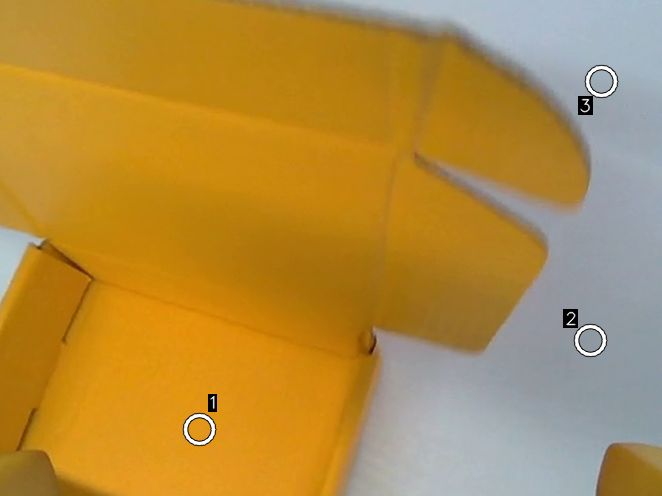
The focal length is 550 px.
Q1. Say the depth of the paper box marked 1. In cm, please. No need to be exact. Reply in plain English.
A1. Around 23 cm.

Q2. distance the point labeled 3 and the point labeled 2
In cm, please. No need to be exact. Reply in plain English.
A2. Roughly 13 cm in a straight line.

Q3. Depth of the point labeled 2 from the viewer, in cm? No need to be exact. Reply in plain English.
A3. I'd estimate 23 cm.

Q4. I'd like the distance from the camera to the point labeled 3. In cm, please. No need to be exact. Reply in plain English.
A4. The camera is 27 cm from the point labeled 3.

